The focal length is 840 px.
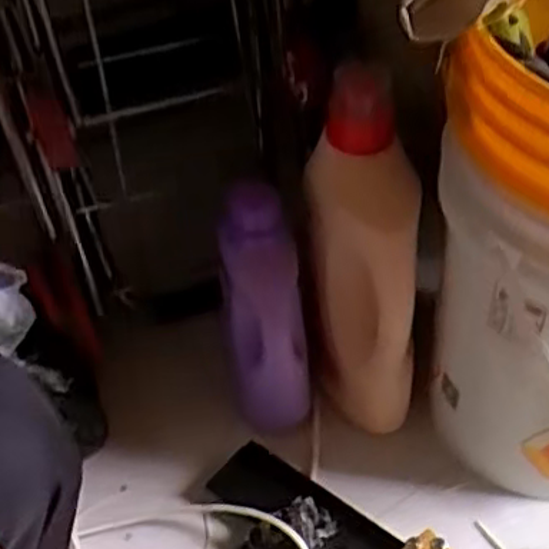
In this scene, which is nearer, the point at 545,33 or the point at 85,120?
the point at 545,33

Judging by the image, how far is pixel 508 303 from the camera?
663 mm

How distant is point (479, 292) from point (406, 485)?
26.2 cm

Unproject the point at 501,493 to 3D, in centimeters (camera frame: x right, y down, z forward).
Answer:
(23.6, 22.9, 83.6)

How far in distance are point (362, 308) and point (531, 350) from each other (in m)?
0.21

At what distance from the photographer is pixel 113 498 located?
2.798 feet

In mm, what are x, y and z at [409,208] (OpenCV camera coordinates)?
(127, -61, 786)

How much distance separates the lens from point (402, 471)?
2.891 feet

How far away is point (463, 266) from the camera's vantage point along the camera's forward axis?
70.5cm

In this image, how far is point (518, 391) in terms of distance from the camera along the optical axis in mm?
732

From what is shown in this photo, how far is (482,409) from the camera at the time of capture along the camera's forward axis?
0.79 meters

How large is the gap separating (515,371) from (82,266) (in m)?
0.50

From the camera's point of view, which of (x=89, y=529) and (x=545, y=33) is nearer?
(x=545, y=33)

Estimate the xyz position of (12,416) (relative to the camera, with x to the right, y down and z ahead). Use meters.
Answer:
(-0.120, 0.067, 0.399)

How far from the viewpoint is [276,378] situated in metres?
0.82

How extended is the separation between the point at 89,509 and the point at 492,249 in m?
0.48

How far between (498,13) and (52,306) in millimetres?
523

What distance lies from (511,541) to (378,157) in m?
0.41

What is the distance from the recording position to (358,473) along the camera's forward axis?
2.908 feet

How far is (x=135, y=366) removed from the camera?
1.02 metres
